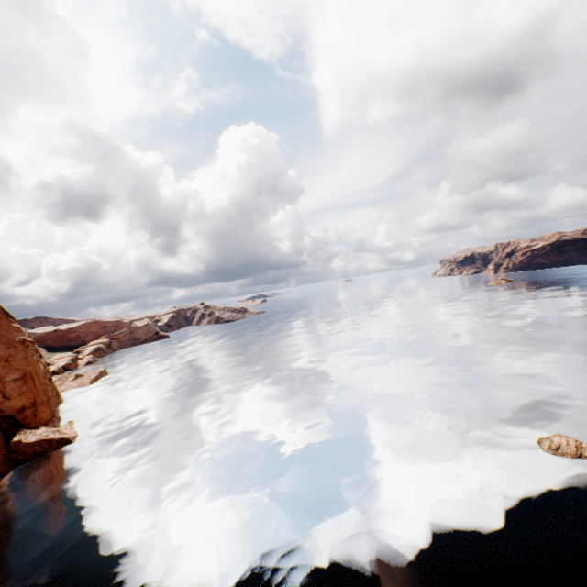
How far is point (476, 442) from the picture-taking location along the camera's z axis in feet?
73.9

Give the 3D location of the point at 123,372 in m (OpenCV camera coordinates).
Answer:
(-38.95, 18.16, 67.19)

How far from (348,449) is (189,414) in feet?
72.7

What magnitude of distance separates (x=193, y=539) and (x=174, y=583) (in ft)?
8.45

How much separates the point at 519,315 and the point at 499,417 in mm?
42930

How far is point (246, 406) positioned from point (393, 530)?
2331 centimetres

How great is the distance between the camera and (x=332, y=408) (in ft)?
105

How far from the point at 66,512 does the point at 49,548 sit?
3.61 m

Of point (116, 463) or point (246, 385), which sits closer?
point (116, 463)

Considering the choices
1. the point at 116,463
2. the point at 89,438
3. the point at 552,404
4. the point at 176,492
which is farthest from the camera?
the point at 89,438

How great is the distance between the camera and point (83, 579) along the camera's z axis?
16.6 metres

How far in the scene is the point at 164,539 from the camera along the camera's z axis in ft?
60.1

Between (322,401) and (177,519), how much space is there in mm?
18619

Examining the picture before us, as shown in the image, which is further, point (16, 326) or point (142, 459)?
point (16, 326)

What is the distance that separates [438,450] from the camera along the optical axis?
2233 cm

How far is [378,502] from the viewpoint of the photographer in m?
18.5

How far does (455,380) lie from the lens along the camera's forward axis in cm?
3409

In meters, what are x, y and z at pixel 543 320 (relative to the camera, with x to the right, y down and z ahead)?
(44.39, 4.81, 52.12)

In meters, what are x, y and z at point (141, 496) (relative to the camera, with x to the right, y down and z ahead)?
(-11.81, 15.81, 22.84)

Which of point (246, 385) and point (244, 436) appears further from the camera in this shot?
point (246, 385)

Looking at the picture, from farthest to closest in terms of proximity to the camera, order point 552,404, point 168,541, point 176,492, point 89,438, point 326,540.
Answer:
point 89,438 > point 552,404 > point 176,492 > point 168,541 > point 326,540

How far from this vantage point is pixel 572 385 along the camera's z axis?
28.4m

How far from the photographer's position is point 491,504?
1691cm
